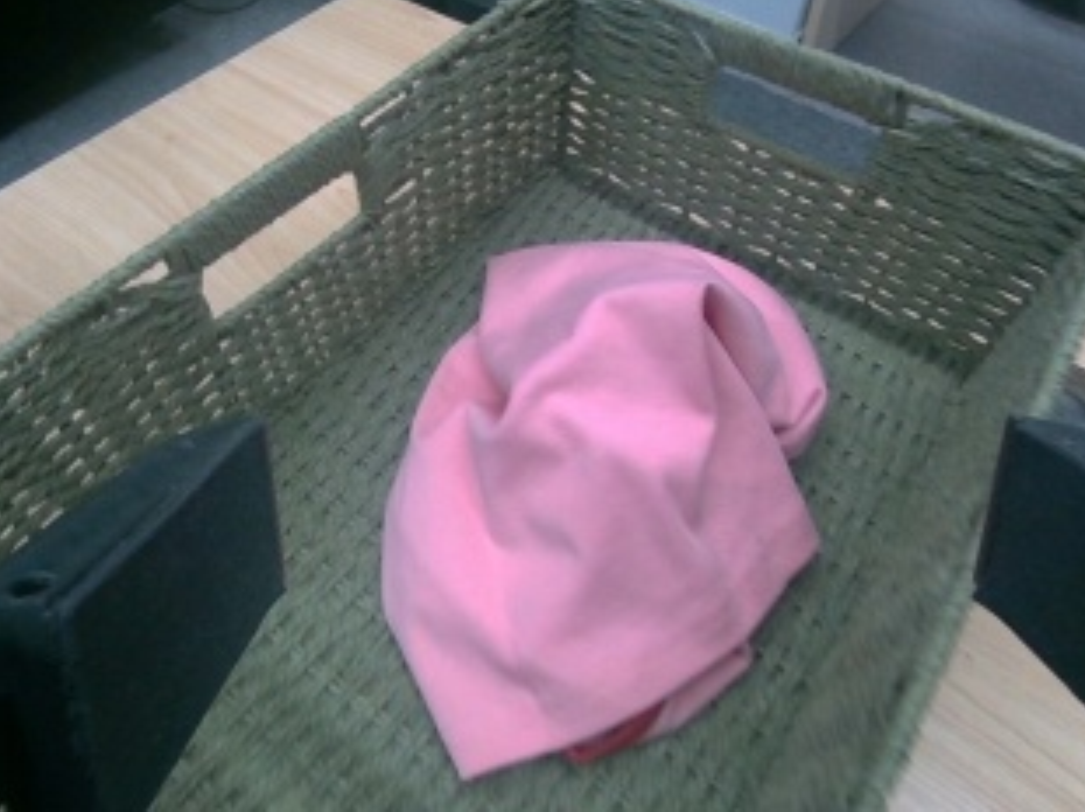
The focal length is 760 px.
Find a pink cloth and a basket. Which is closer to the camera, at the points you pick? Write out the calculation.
Pink cloth: at (603, 540), depth ≈ 25.6 cm
Basket: at (932, 229), depth ≈ 32.9 cm
Comparison: 25.6 < 32.9
Closer to the camera: pink cloth
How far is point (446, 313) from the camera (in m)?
0.381
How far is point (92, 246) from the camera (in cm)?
41.4
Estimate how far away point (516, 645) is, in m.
0.257
